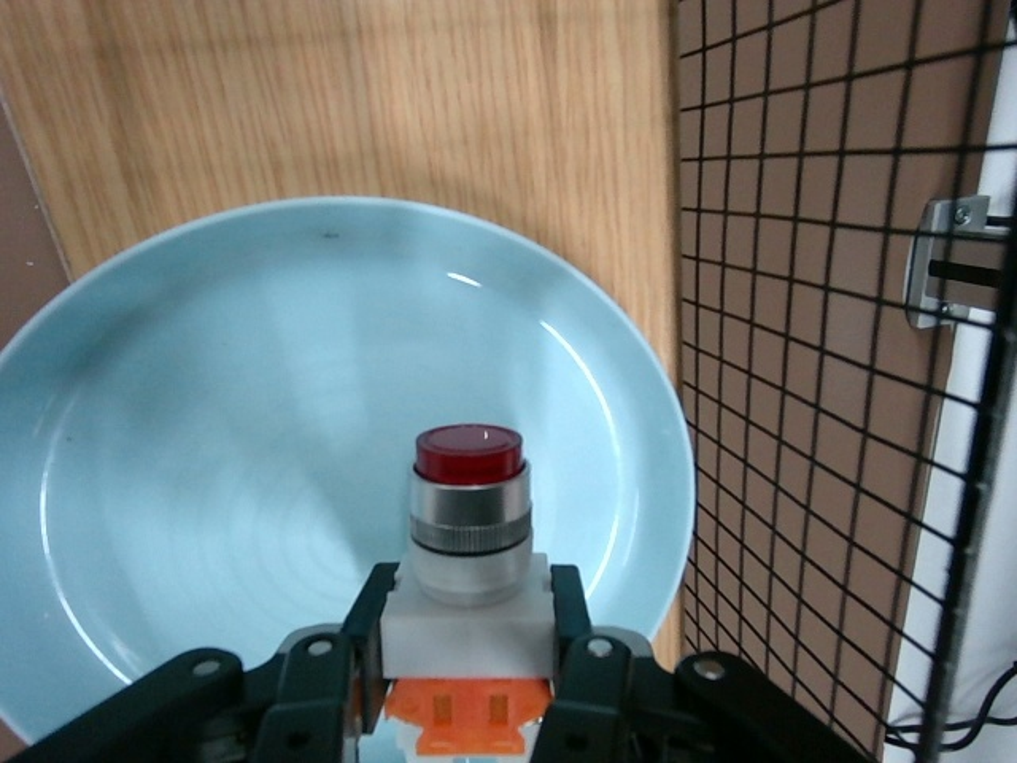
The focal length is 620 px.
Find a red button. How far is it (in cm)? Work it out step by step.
Pixel: (461, 453)
Endpoints: (417, 454), (522, 454)
Apparent size = 522 - 417 = 105 px
Real size ~ 2.2 cm
Depth = focal length * real size / apparent size = 620 * 2.2 / 105 = 13.0 cm
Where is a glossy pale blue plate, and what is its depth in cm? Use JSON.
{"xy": [216, 404], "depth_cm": 15.5}
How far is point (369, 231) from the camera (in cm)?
14.0
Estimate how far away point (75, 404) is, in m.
0.14
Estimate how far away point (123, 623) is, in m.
0.17
